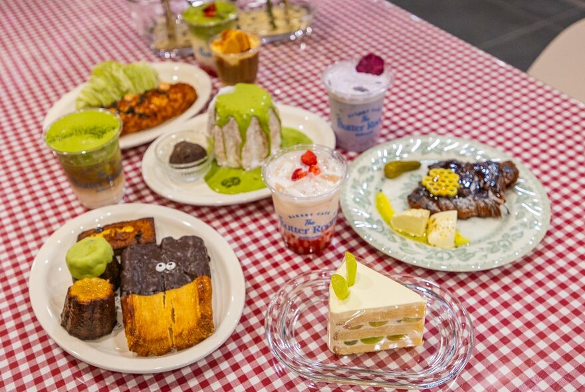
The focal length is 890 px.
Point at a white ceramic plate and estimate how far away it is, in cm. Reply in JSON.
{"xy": [114, 343], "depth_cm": 88.1}
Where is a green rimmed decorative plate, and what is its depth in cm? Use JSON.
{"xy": [480, 231], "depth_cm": 96.0}
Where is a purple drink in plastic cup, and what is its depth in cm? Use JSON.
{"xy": [355, 103], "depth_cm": 105.1}
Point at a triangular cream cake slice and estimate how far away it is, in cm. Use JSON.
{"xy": [374, 315], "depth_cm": 83.9}
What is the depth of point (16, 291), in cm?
94.6
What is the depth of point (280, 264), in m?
0.96
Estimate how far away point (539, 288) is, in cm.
91.3
